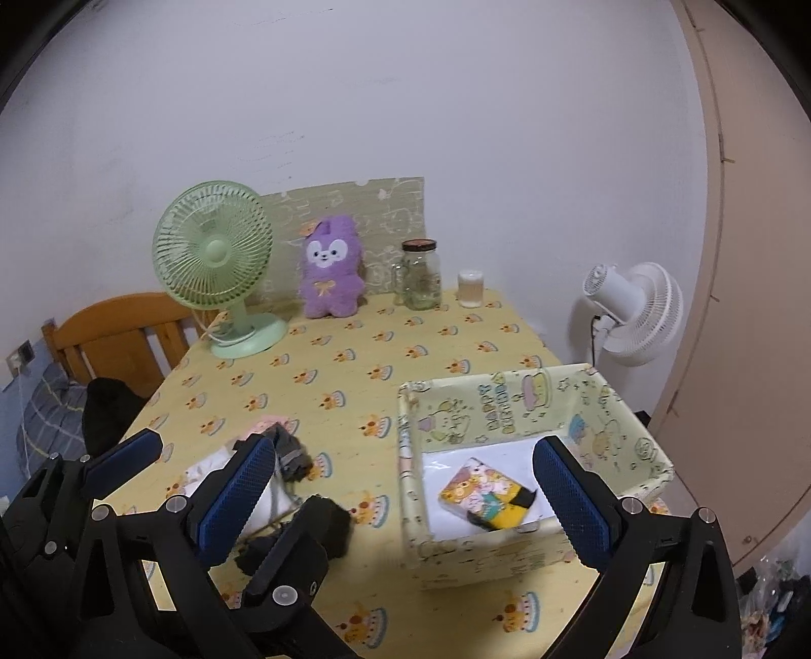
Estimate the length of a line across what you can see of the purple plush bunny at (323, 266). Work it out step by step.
Actual span ≈ 12.1 cm
Endpoints: (302, 267), (358, 266)
Span in pixels = sqrt((358 - 302)^2 + (267 - 266)^2) = 56 px
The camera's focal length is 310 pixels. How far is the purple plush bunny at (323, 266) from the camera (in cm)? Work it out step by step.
Depth = focal length * actual span / span in pixels = 310 * 12.1 / 56 = 67.0 cm
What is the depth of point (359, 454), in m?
0.332
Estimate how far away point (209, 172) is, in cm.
55.9
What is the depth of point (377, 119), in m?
0.558
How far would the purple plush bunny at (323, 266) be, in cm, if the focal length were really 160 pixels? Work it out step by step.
Depth = focal length * actual span / span in pixels = 160 * 12.1 / 56 = 34.6 cm
